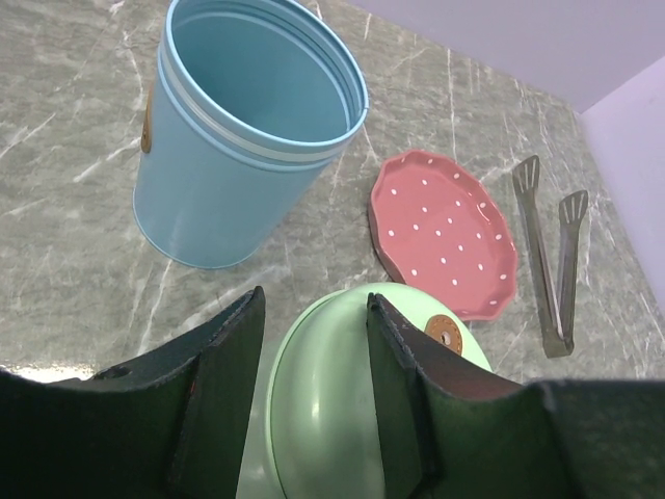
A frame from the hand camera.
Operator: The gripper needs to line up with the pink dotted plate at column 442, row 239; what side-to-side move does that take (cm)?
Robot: 12.1 centimeters right
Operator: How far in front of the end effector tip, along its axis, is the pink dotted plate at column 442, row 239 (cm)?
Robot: 20.5 centimeters
